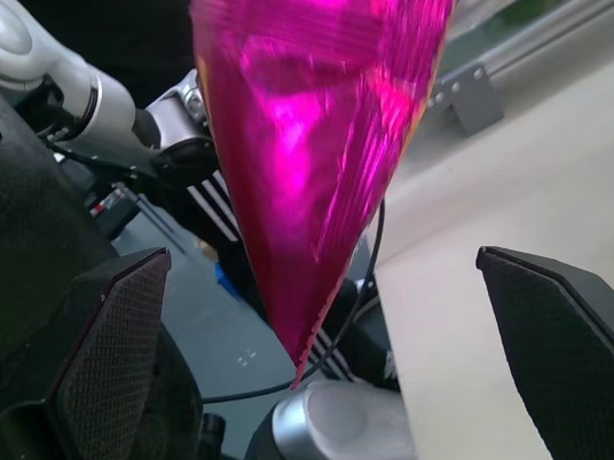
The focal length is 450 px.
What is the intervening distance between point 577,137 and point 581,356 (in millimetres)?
371

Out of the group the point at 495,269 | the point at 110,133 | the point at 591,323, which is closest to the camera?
the point at 591,323

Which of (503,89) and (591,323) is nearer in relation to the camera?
(591,323)

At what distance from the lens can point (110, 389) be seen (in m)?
0.07

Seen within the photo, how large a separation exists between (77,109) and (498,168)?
35.0 centimetres

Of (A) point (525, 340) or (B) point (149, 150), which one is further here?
(B) point (149, 150)

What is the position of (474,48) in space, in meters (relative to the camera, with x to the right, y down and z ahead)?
(0.167, -0.181, 0.453)

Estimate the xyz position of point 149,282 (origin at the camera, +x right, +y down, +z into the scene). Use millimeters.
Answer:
(-32, 10, 90)

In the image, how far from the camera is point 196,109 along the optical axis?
0.41m

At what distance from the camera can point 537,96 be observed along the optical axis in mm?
452

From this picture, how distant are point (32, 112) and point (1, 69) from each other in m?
0.04

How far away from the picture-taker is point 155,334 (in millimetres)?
91

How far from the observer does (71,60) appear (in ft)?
1.02

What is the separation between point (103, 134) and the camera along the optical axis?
0.34m

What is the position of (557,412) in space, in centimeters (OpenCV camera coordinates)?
(4.2, 3.1, 7.7)

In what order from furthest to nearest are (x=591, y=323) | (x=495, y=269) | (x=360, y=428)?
1. (x=360, y=428)
2. (x=495, y=269)
3. (x=591, y=323)

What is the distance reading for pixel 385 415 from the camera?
43.8 centimetres

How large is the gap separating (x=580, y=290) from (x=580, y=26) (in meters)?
0.53

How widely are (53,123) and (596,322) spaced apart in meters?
0.33

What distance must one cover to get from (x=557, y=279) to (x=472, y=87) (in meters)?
0.43

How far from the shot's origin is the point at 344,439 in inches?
16.03

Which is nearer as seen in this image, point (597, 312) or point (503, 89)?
point (597, 312)

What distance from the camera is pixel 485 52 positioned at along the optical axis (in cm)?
44.5
